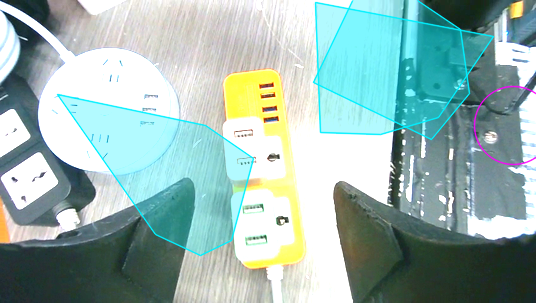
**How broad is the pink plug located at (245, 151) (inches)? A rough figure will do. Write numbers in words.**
One inch.

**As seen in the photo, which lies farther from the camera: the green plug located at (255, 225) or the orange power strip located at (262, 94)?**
The orange power strip.

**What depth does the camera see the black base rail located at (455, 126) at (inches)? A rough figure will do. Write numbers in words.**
Ten inches.

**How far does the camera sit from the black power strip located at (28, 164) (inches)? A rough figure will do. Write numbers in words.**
Nine inches.

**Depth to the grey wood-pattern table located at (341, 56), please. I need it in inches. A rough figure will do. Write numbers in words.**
Eleven inches.

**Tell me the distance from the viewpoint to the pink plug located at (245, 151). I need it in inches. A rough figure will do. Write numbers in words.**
Seven inches.

